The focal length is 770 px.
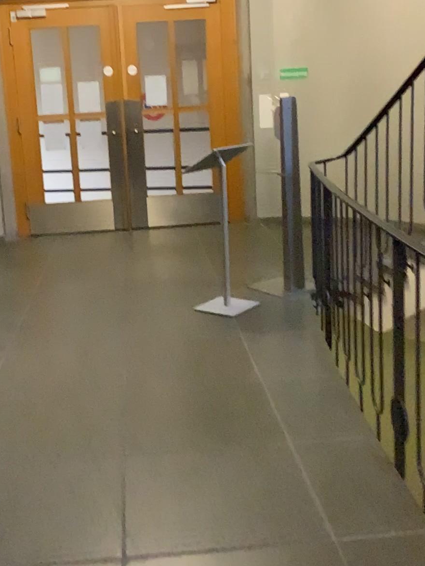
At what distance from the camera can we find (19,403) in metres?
3.74

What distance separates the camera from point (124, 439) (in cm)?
334

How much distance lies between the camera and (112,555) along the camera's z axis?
8.42 ft

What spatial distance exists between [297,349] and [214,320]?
717 mm

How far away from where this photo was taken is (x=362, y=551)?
8.32 ft

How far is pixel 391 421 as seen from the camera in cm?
307

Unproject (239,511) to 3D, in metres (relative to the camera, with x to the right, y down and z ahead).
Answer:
(0.09, 0.80, 2.79)

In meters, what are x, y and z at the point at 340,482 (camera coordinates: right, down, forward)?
(0.47, 0.73, 2.94)

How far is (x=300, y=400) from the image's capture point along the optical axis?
3.68 metres

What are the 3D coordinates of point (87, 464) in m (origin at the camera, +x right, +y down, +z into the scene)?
(-0.50, 0.73, 3.14)

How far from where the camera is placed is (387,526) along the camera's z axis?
267 centimetres

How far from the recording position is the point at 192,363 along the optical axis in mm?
4173

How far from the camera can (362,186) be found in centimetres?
484
